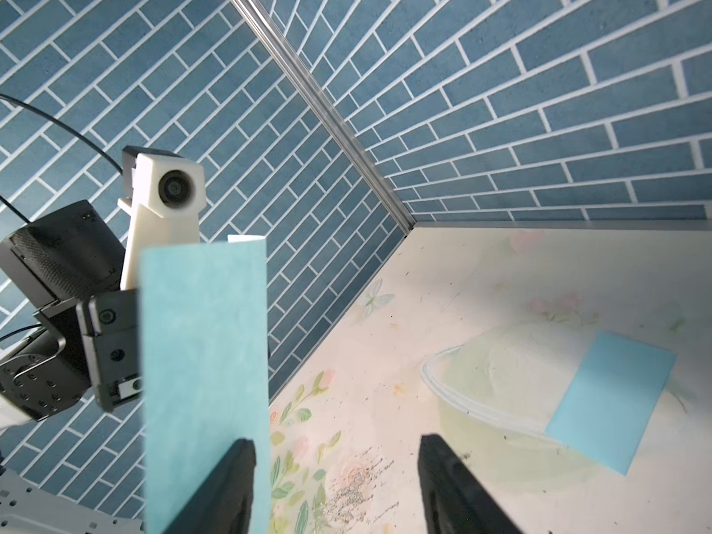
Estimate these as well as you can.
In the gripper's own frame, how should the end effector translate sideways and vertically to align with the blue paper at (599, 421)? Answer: It's 0.256 m right and 0.155 m down in the gripper's frame.
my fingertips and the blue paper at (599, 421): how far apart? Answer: Around 0.329 m, I'd say.
